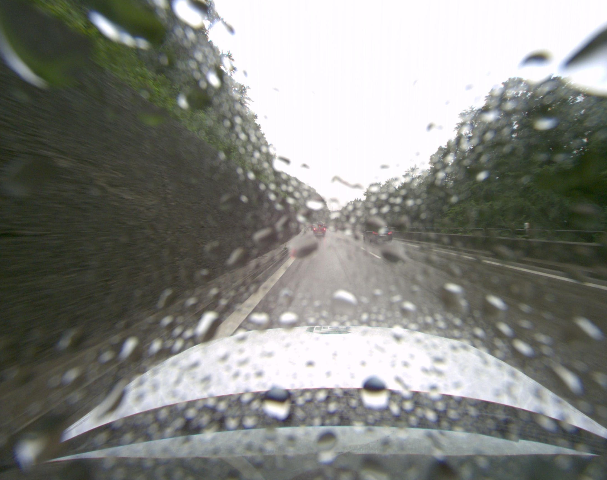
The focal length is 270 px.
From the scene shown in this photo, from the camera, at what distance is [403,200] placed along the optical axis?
53.6 meters

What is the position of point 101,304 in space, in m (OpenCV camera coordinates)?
(-2.65, 0.83, 3.88)

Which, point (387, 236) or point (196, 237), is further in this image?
point (387, 236)

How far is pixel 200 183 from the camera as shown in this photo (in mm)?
8197

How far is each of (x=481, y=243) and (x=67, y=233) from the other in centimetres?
1537

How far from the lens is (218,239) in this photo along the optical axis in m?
8.23

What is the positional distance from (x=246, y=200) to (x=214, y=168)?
311cm

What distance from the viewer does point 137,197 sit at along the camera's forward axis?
5201 mm

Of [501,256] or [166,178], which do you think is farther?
[501,256]

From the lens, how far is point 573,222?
61.1 feet

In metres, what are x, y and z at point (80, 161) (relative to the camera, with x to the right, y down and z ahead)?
(-3.19, -1.12, 4.10)

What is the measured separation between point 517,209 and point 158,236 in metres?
23.5

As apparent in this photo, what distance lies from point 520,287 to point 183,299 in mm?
7482

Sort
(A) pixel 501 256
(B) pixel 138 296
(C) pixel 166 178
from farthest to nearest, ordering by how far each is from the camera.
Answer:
(A) pixel 501 256, (C) pixel 166 178, (B) pixel 138 296

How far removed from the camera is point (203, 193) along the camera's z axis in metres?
8.21

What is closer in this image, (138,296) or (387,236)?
(138,296)

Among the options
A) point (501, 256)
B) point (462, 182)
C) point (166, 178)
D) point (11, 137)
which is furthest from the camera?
point (462, 182)

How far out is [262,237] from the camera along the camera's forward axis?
13.7 metres

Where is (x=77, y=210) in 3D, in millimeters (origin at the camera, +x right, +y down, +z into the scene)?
(-3043, -410, 3910)

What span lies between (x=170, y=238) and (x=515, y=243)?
12.7 m

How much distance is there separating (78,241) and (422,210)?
54307 millimetres

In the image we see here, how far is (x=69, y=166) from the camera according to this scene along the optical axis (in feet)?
13.0

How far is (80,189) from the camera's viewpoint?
401cm
